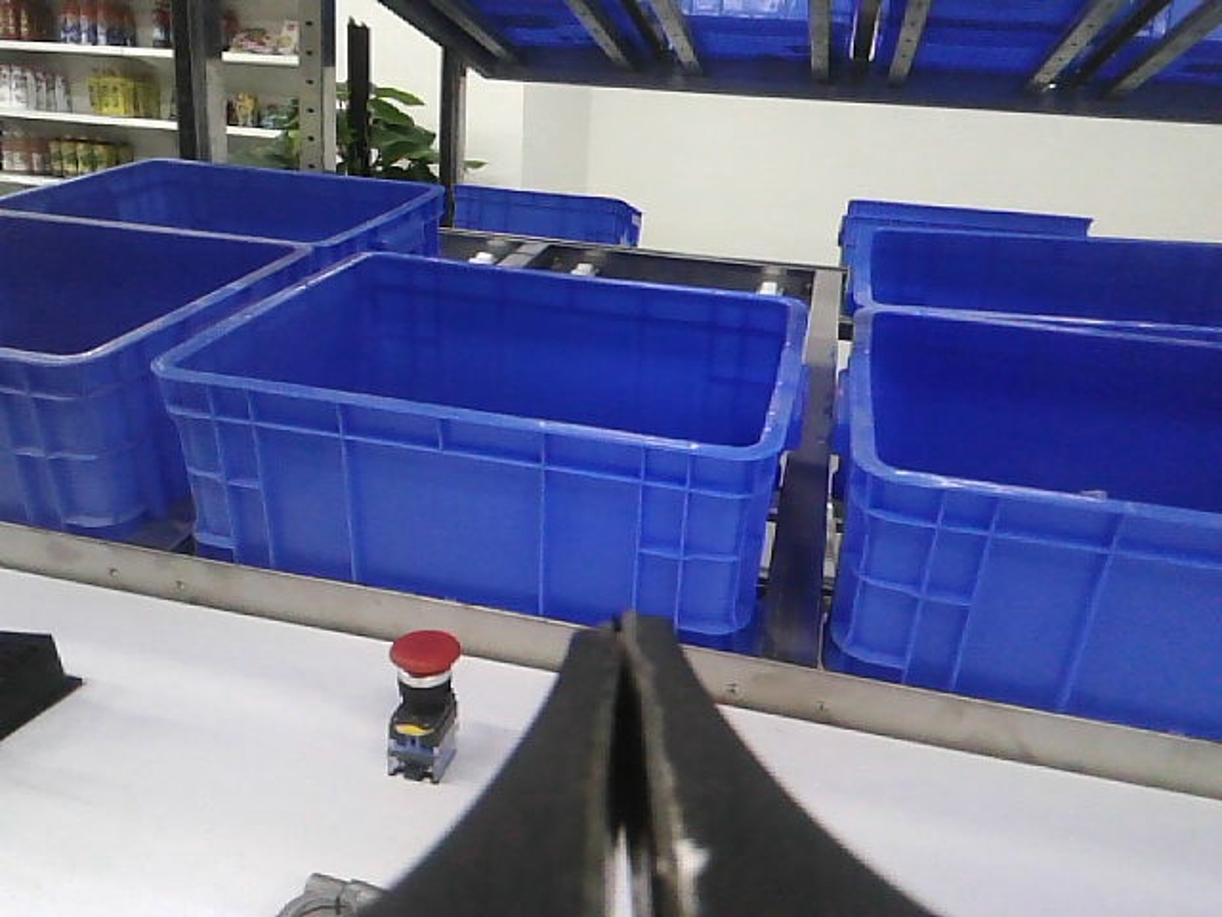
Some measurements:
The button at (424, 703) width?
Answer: 33 millimeters
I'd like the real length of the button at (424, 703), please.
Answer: 83 millimeters
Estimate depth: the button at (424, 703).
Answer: 517 millimeters
